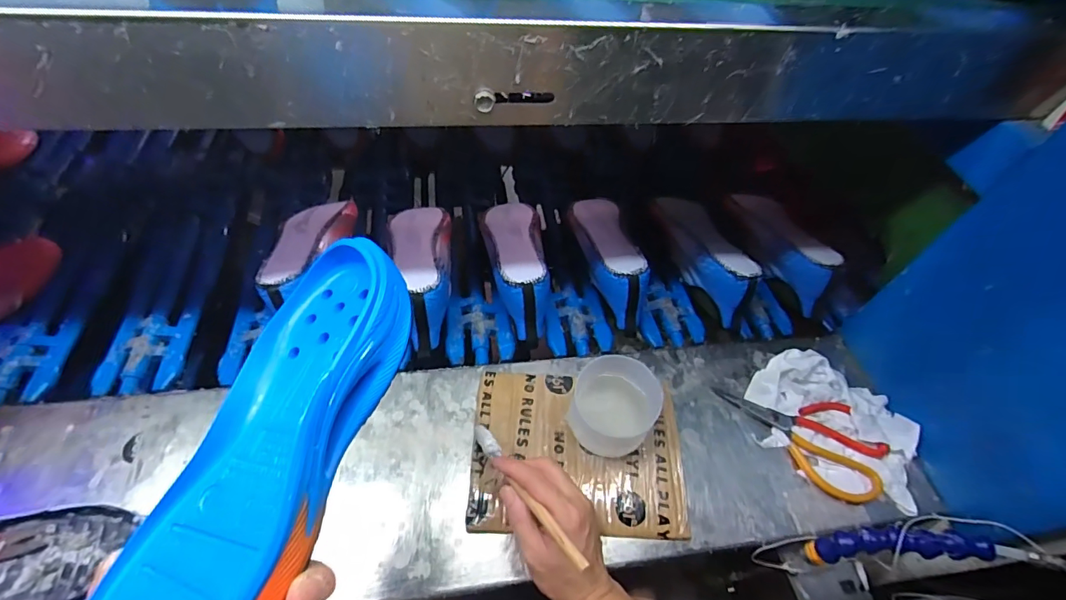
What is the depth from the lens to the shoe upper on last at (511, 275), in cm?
67.3
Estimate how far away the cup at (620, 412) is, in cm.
51.9
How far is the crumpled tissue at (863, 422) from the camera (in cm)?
54.9
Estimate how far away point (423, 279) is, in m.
0.618
